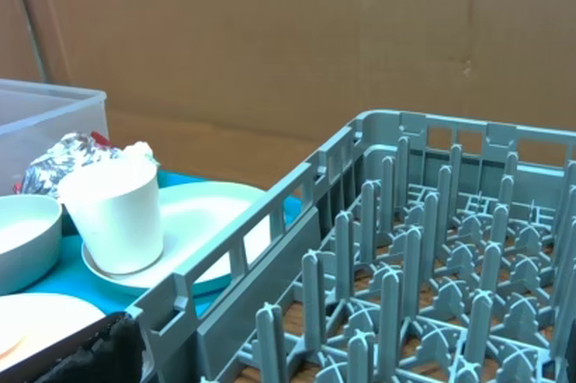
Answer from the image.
Query: How far must the arm move sideways so the gripper is aligned with the cup at (107,191)? Roughly is fine. Don't use digits.
Result: Left: two hundred one millimetres
Query: How far is the small grey-white bowl at (18,251) from the end of the gripper fingers? Roughly is fine. Don't use digits.
Result: Three hundred eighty-three millimetres
Query: how far forward must the claw go to be level with the cup at (107,191)
Roughly is fine. Don't use digits.
Result: Two hundred fifty-three millimetres
